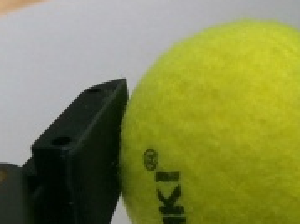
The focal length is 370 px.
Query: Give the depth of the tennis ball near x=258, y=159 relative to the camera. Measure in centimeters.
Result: 5.7 cm
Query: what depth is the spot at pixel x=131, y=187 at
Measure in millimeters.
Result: 75 mm
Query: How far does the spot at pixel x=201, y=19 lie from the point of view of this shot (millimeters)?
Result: 382 mm
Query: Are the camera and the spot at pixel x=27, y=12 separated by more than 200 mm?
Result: yes
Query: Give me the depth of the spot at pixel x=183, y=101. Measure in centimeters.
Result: 6.6 cm
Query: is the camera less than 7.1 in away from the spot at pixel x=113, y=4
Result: no
